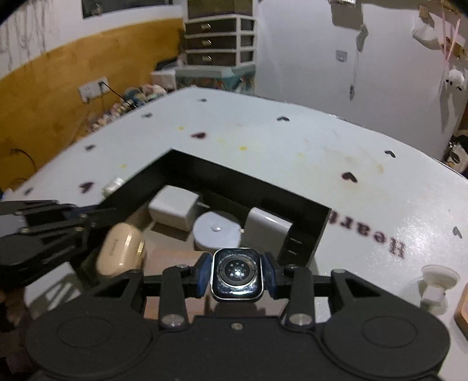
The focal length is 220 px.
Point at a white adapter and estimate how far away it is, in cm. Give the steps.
Location: (268, 226)
Endpoints: (245, 225), (285, 239)
Span in the image = √((285 - 245)² + (239 - 225)²) = 42 px
Physical span ≈ 4.1 cm
Distance = focal length × physical span / span in the image = 220 × 4.1 / 42 = 21.5 cm
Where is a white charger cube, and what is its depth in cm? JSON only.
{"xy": [172, 207], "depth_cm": 23.3}
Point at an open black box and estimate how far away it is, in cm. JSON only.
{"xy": [234, 178], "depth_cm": 22.1}
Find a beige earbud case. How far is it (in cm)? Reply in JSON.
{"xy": [121, 248], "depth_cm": 18.5}
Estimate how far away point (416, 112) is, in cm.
70.1
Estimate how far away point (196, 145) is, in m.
0.384
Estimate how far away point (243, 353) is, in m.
0.044
